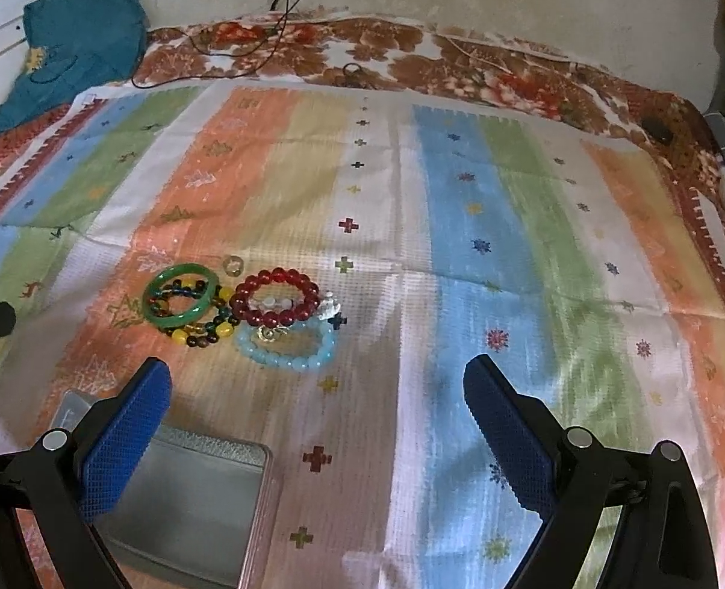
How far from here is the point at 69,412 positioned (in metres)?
0.167

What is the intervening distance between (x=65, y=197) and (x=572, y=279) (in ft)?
2.020

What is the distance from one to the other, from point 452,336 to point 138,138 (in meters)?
0.498

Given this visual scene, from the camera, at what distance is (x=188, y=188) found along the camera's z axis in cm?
38.0

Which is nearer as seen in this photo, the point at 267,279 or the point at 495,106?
the point at 267,279

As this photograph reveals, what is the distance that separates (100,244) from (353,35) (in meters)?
0.688

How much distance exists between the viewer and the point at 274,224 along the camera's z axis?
1.163 feet

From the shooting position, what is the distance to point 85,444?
2.38 inches

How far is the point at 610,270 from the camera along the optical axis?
0.368 meters

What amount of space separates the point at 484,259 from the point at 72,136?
67.0 cm

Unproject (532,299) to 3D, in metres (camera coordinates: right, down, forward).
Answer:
(0.162, 0.007, 0.327)

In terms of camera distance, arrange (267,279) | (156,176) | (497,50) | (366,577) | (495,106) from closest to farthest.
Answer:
(366,577) → (267,279) → (156,176) → (495,106) → (497,50)

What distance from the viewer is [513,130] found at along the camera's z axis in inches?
21.42

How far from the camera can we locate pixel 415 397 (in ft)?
0.857

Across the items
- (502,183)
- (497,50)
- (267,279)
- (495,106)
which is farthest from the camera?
(497,50)

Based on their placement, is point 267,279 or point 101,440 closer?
point 101,440

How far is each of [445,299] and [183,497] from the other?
9.94 inches

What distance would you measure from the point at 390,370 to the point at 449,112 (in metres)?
0.472

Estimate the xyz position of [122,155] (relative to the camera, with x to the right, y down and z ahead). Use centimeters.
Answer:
(-33.3, -19.0, 41.1)

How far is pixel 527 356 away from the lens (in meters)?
0.291

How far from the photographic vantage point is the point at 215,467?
0.690ft

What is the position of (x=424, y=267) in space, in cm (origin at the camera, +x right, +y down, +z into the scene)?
(5.7, -2.4, 33.8)

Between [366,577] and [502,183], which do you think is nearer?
[366,577]
